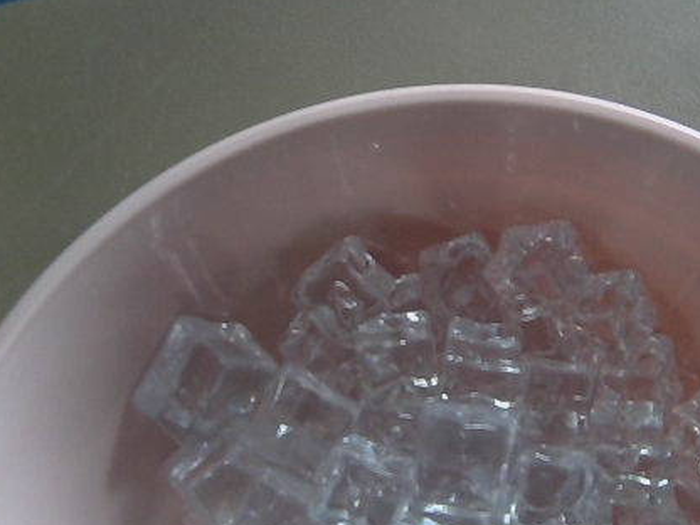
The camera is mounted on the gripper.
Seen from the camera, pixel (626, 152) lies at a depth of 14.6 centimeters.
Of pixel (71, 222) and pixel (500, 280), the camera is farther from pixel (71, 222).
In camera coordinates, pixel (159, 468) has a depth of 20.3 centimeters.
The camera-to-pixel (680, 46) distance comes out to 23.4 centimeters.
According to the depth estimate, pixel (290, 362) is 20.0 centimeters from the camera.
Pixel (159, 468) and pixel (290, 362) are 4.2 centimeters apart.
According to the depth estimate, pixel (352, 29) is 24.4 centimeters from the camera.
